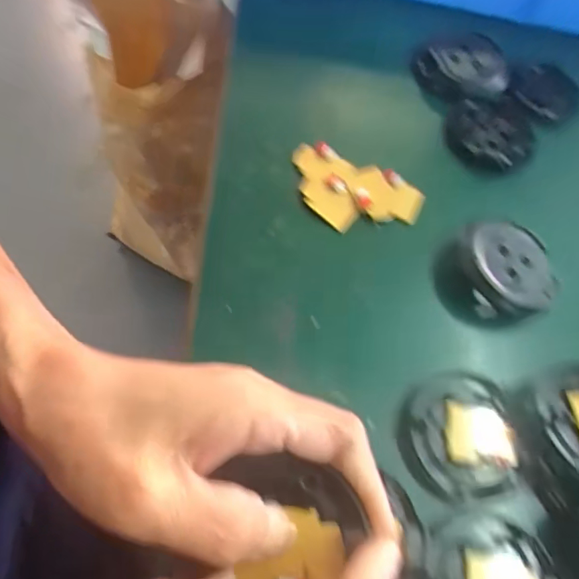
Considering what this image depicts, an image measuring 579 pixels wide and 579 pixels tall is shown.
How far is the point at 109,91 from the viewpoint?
1.512 ft

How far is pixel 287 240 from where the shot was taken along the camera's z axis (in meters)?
0.313

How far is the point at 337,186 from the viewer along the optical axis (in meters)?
0.333

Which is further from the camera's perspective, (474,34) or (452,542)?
(474,34)

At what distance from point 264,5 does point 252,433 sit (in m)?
0.460

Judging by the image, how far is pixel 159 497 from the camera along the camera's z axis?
0.145 m

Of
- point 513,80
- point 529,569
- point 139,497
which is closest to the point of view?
point 139,497

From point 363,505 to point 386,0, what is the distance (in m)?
0.467

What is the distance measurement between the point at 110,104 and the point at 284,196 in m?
0.248

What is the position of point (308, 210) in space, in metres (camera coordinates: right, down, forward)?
(0.013, -0.053, 0.331)

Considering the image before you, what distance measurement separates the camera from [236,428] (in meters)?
0.159

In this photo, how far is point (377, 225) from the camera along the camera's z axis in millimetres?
332

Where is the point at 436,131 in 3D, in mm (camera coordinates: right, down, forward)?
(124, -133, 414)

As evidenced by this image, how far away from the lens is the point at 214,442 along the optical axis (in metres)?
0.159

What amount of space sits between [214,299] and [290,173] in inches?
4.46

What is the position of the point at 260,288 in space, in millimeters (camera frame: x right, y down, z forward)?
(-17, -1, 291)

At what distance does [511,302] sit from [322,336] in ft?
0.396

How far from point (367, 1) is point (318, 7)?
0.153 ft

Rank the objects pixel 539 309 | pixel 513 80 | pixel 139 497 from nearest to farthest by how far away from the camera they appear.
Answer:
pixel 139 497 < pixel 539 309 < pixel 513 80

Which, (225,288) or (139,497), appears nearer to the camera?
(139,497)

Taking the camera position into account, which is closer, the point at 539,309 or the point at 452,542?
the point at 452,542

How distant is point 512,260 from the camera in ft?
1.057

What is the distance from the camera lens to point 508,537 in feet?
0.827
